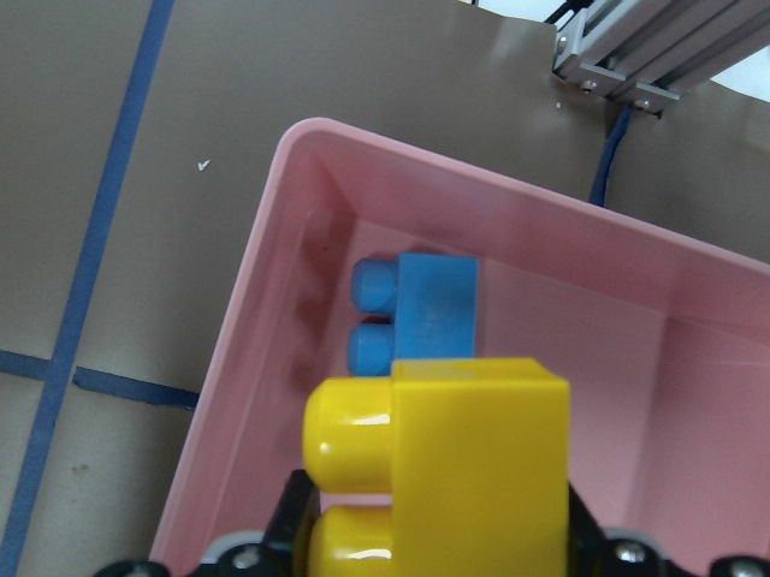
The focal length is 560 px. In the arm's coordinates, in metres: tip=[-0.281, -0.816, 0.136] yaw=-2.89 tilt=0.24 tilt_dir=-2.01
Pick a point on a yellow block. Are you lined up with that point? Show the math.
Yellow block: pixel (463, 438)
Spot straight below the gripper: (431, 490)
Gap right in the image ≈ -0.002 m
Gap up in the image ≈ 0.023 m
Image right, in the arm's axes = (cos(yaw), sin(yaw)) = (cos(-2.89), sin(-2.89)) = (-0.969, -0.249)
Image up, in the arm's axes = (-sin(yaw), cos(yaw)) = (0.249, -0.969)
Move = gap right × image right + gap up × image up = -0.002 × (-0.969, -0.249) + 0.023 × (0.249, -0.969) = (0.008, -0.022) m
Target = tip + move = (-0.281, -0.816) + (0.008, -0.022) = (-0.273, -0.838) m
Distance to move = √(0.008² + (-0.022)²) = 0.023 m
Lined up (within 0.02 m)? 0.023 ≥ 0.02, so no
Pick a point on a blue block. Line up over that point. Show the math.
Blue block: pixel (426, 291)
Spot straight below the gripper: (431, 490)
Gap right in the image ≈ 0.021 m
Gap up in the image ≈ 0.064 m
Image right, in the arm's axes = (cos(yaw), sin(yaw)) = (cos(-2.89), sin(-2.89)) = (-0.969, -0.249)
Image up, in the arm's axes = (-sin(yaw), cos(yaw)) = (0.249, -0.969)
Move = gap right × image right + gap up × image up = 0.021 × (-0.969, -0.249) + 0.064 × (0.249, -0.969) = (-0.004, -0.067) m
Target = tip + move = (-0.281, -0.816) + (-0.004, -0.067) = (-0.285, -0.883) m
Distance to move = √((-0.004)² + (-0.067)²) = 0.067 m
Lined up before the move (within 0.02 m)? 0.067 ≥ 0.02, so no
